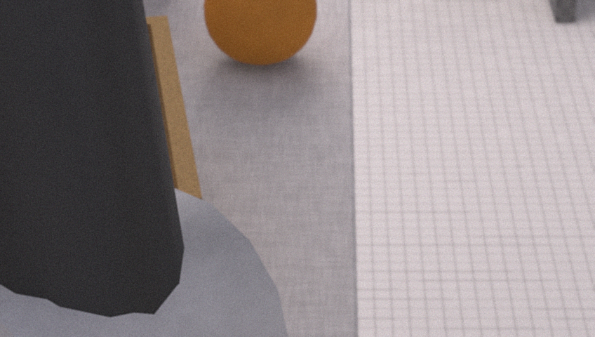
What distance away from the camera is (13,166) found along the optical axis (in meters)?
0.453

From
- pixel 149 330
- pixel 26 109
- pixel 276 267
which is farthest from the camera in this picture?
pixel 276 267

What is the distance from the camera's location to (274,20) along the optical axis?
957mm

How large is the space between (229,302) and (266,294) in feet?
0.049

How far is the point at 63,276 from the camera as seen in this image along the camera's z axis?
466mm

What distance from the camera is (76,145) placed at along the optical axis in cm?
45.0

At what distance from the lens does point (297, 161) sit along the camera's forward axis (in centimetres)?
88.8

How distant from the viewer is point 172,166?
75.2cm

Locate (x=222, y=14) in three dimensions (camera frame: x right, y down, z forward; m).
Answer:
(-0.045, -0.092, 0.963)

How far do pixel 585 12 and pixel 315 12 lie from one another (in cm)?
166.1

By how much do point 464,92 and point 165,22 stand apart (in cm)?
149.5

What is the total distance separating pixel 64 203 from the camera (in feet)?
1.499

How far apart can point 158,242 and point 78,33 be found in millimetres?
72

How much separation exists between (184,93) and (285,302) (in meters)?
0.233

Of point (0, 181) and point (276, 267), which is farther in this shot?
point (276, 267)

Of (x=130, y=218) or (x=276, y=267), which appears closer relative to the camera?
(x=130, y=218)

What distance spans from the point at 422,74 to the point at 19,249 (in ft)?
6.380

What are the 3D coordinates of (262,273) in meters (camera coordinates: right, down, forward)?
(-0.011, 0.033, 0.510)

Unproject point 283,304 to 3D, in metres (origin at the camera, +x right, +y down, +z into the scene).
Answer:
(-0.007, 0.064, 0.765)

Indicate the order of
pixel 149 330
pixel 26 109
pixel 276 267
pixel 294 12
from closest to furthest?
1. pixel 26 109
2. pixel 149 330
3. pixel 276 267
4. pixel 294 12

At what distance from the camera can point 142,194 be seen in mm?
468

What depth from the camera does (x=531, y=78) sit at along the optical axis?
7.761ft
